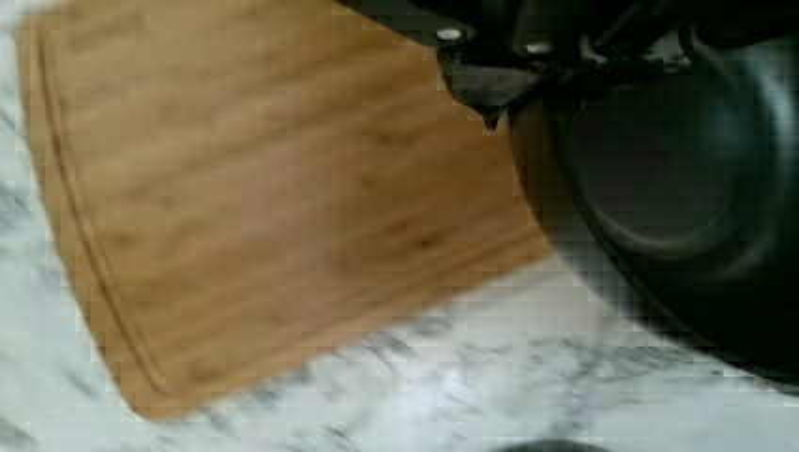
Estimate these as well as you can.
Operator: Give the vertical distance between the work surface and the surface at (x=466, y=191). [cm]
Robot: ~1.5 centimeters
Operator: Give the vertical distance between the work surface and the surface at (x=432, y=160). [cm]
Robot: ~1.5 centimeters
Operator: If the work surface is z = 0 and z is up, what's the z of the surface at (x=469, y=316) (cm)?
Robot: ~0.0 centimeters
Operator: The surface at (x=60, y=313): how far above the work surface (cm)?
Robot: ~0.0 centimeters
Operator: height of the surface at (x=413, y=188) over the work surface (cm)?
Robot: ~1.5 centimeters
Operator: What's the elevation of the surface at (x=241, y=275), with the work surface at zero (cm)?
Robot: ~1.5 centimeters
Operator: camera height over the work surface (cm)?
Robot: ~35.8 centimeters
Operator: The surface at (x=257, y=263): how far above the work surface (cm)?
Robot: ~1.5 centimeters
